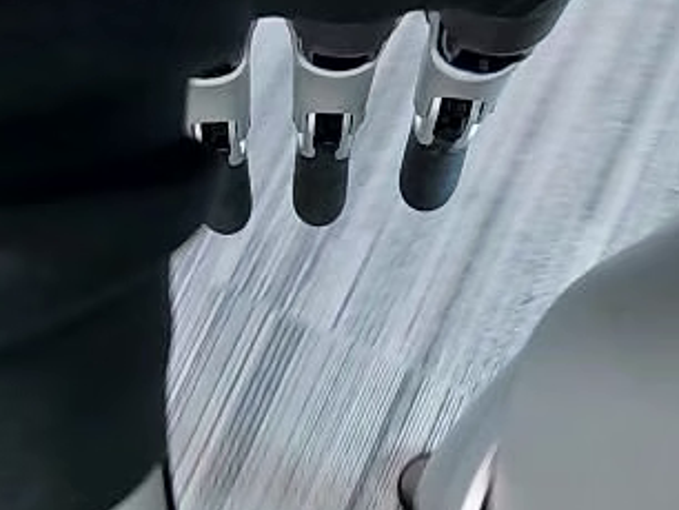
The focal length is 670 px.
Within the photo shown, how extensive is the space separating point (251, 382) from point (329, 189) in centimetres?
39.8

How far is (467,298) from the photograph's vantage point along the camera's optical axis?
54.7cm

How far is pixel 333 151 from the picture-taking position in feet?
0.582

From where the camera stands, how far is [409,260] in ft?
1.849

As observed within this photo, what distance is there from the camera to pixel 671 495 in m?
0.126

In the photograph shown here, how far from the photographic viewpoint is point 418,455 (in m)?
0.526

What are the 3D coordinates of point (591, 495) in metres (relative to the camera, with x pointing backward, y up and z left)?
(-0.139, -0.048, -0.050)

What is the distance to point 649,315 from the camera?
0.145 m

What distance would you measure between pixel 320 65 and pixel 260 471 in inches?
17.69

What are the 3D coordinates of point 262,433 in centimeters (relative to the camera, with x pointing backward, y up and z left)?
(-54.7, -14.8, 6.3)

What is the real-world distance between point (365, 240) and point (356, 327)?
0.074m

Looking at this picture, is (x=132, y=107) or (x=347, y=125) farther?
(x=347, y=125)

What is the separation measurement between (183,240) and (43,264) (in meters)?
0.016

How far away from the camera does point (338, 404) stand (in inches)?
21.42

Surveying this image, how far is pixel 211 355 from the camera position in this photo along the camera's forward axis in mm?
571

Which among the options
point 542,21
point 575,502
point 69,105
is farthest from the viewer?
point 575,502

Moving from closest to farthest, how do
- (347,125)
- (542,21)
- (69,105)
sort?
1. (69,105)
2. (542,21)
3. (347,125)

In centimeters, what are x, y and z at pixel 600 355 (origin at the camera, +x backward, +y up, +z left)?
(-14.4, -2.1, -5.3)

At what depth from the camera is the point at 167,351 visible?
6.9 centimetres

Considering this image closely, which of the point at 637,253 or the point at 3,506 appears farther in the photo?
the point at 637,253

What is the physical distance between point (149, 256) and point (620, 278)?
0.371 ft

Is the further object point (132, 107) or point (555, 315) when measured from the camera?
point (555, 315)

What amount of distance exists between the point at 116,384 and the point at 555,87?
573mm
